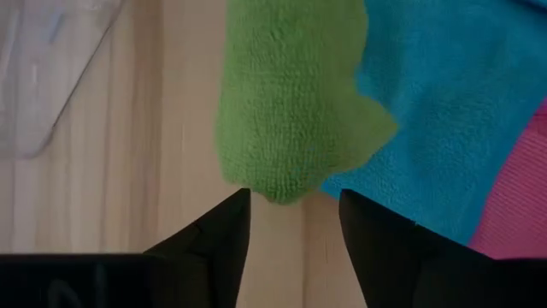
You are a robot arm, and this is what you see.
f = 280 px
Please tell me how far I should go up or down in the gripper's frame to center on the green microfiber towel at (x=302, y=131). up by 0.031 m
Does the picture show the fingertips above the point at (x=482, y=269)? yep
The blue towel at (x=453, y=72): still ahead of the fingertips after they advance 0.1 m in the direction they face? nope
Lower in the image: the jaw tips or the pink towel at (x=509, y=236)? the pink towel at (x=509, y=236)
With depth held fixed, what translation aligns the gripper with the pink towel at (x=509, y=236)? right by 0.102 m; down by 0.025 m
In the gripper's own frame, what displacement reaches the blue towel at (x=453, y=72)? right by 0.094 m; up by 0.047 m; forward by 0.071 m
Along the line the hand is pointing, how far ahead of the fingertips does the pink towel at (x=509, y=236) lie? 0.014 m
